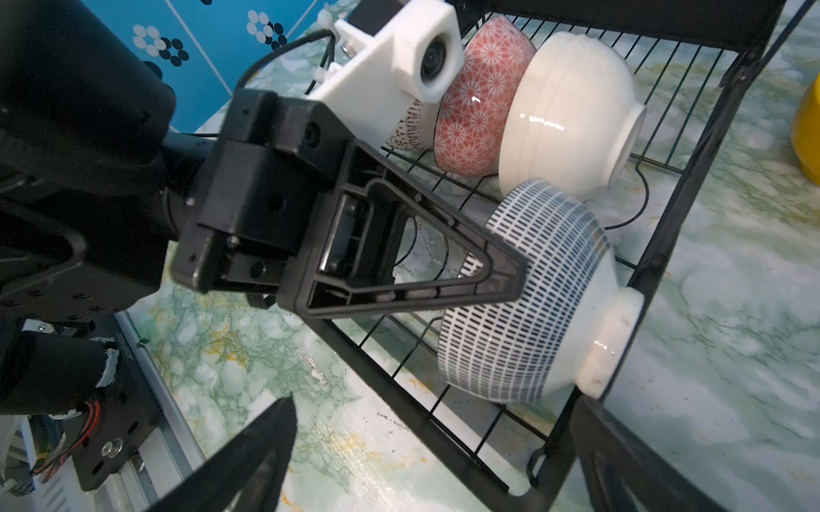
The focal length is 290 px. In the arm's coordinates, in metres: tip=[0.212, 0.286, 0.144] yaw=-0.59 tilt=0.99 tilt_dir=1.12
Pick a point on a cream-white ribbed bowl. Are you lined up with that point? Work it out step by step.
Cream-white ribbed bowl: pixel (573, 116)
Spot straight below the gripper: (463, 419)
Offset right in the image ≈ 0.083 m
Offset up in the image ≈ 0.148 m
Image right, in the arm's axes = (cos(yaw), sin(yaw)) = (cos(-0.59), sin(-0.59)) = (0.831, -0.556)
Image up, in the arm's axes = (-sin(yaw), cos(yaw)) = (0.556, 0.831)
Move = offset right × image right + offset up × image up = 0.083 × (0.831, -0.556) + 0.148 × (0.556, 0.831) = (0.151, 0.077) m
New position = tip + move = (0.212, 0.286) + (0.151, 0.077) = (0.363, 0.363) m
Length of the move = √(0.151² + 0.077²) = 0.169 m
Lined up (within 0.02 m)? 0.169 ≥ 0.02, so no
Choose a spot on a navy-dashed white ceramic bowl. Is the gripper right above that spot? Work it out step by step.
Navy-dashed white ceramic bowl: pixel (532, 310)
Spot straight below the gripper: (463, 419)
Offset right in the image ≈ 0.041 m
Offset up in the image ≈ 0.036 m
Image right, in the arm's axes = (cos(yaw), sin(yaw)) = (cos(-0.59), sin(-0.59)) = (0.831, -0.556)
Image up, in the arm's axes = (-sin(yaw), cos(yaw)) = (0.556, 0.831)
Move = offset right × image right + offset up × image up = 0.041 × (0.831, -0.556) + 0.036 × (0.556, 0.831) = (0.054, 0.007) m
New position = tip + move = (0.212, 0.286) + (0.054, 0.007) = (0.266, 0.293) m
Length of the move = √(0.054² + 0.007²) = 0.054 m
Lined up (within 0.02 m)? 0.054 ≥ 0.02, so no
